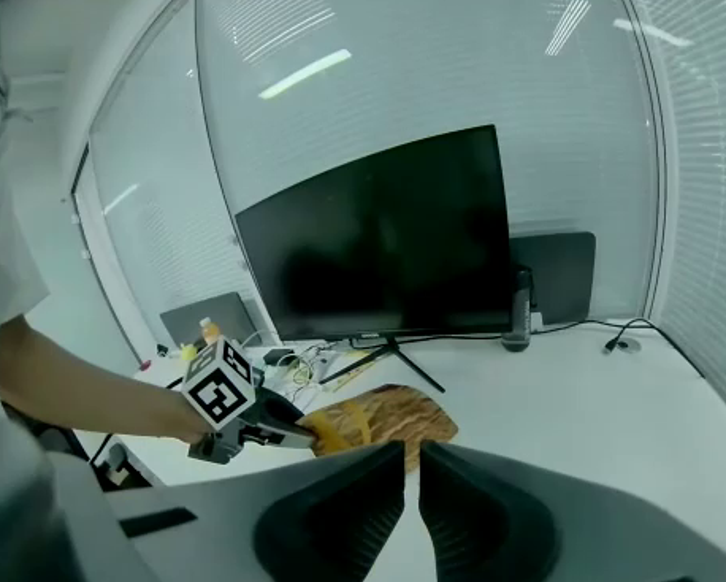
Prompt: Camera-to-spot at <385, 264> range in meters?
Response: 0.472 meters

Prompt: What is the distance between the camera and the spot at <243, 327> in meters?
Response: 0.940 meters

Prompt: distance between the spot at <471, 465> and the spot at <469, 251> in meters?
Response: 0.384 meters

